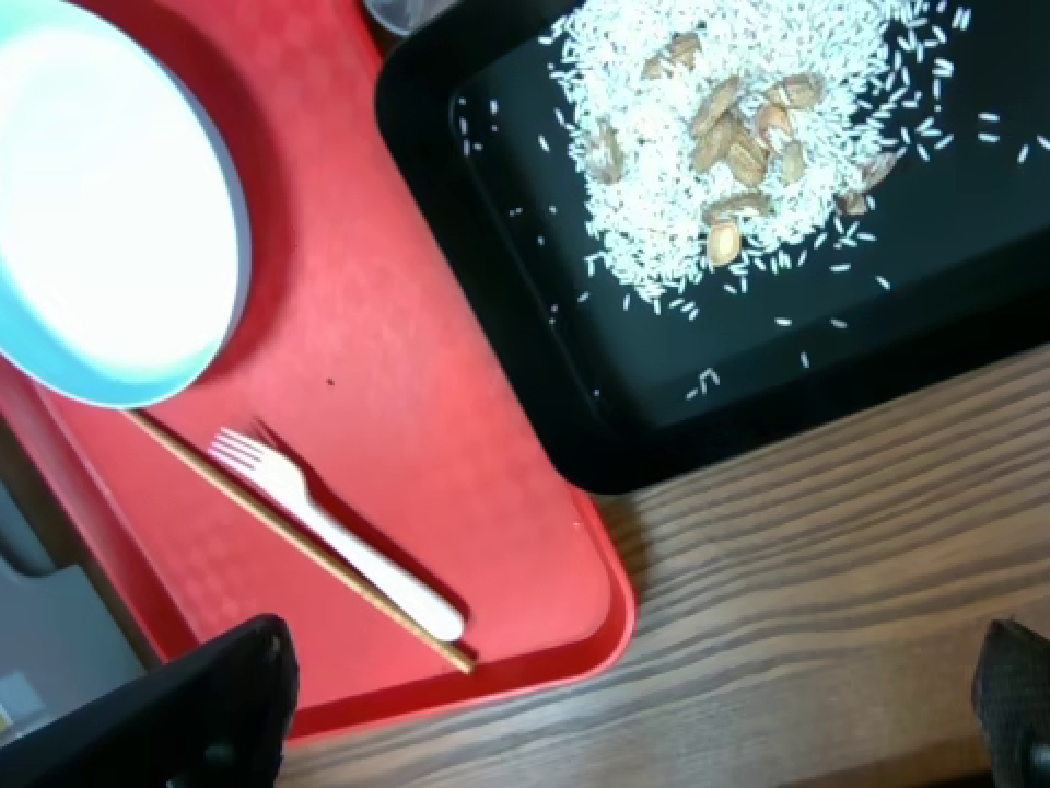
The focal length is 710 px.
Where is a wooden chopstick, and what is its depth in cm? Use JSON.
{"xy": [187, 456], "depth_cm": 37.3}
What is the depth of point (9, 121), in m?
0.333
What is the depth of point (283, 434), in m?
0.360
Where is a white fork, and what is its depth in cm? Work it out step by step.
Location: (263, 467)
Opposite edges: (221, 433), (462, 630)
Apparent size = sqrt((462 - 221)^2 + (630 - 433)^2) = 311 px
Physical size ≈ 16.1 cm
Depth = focal length * physical size / apparent size = 710 * 16.1 / 311 = 36.8 cm
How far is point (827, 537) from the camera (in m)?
0.311
